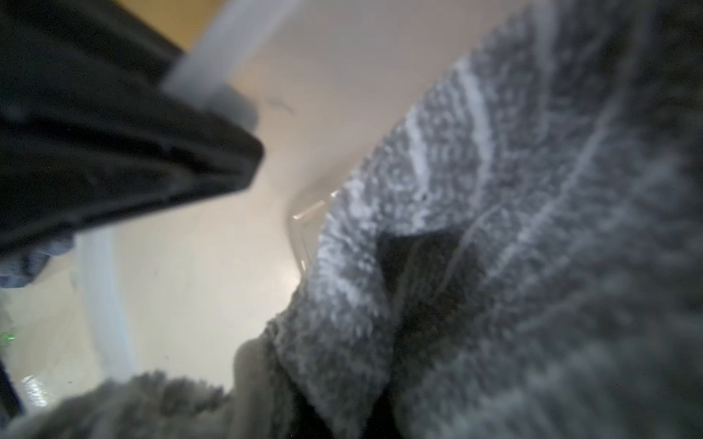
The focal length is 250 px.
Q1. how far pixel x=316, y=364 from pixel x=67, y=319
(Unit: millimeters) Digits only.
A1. 259

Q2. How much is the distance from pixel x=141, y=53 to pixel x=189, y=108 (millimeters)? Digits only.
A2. 20

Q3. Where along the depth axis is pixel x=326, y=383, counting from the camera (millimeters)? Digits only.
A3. 64

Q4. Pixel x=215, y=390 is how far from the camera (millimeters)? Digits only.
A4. 73

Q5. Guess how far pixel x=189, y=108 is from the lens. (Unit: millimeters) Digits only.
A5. 55

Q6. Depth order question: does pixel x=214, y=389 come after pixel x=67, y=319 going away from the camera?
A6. No

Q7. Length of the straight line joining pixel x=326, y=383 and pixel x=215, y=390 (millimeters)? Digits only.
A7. 36

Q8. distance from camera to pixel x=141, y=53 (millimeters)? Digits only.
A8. 59

